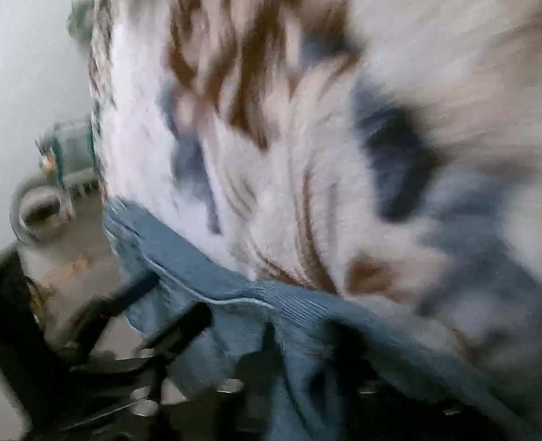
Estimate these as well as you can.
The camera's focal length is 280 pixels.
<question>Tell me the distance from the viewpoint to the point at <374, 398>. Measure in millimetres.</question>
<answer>65</answer>
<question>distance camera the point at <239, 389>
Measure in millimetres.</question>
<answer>76</answer>
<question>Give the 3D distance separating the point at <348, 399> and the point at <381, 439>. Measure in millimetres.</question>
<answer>18</answer>
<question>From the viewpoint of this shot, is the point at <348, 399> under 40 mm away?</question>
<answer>Nope</answer>
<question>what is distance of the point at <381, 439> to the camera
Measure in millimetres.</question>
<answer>50</answer>
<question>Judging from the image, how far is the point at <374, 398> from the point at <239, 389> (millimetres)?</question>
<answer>42</answer>
